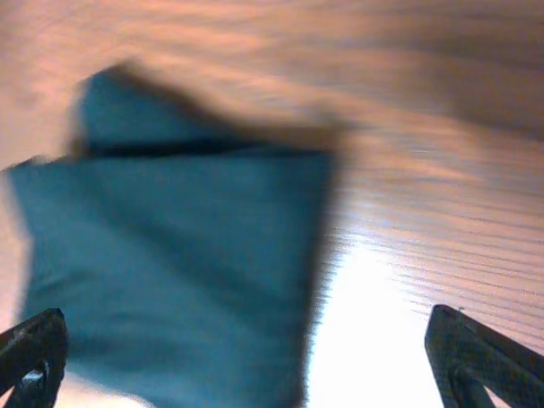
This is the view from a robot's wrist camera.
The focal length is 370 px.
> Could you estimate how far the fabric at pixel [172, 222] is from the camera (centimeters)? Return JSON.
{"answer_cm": 21.4}
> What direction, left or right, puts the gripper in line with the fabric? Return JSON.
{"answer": "left"}
